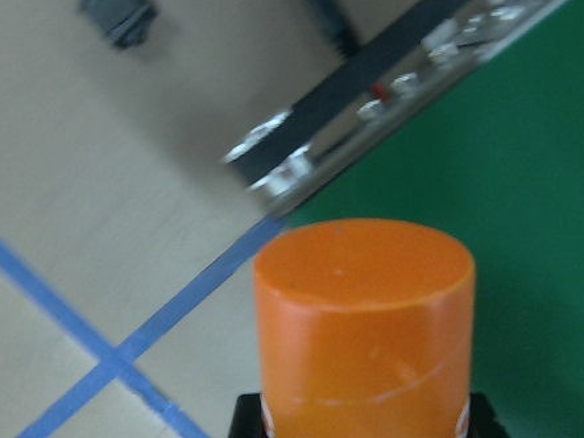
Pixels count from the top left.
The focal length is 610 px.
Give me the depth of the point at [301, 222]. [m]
Looks like 0.200 metres.
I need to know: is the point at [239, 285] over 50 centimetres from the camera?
no
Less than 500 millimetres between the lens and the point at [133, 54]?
yes
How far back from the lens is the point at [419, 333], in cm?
Looks like 11.3 centimetres.
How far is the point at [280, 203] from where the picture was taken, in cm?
It's 20.1 centimetres away.
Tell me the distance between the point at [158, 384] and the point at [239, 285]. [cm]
~6.1 centimetres
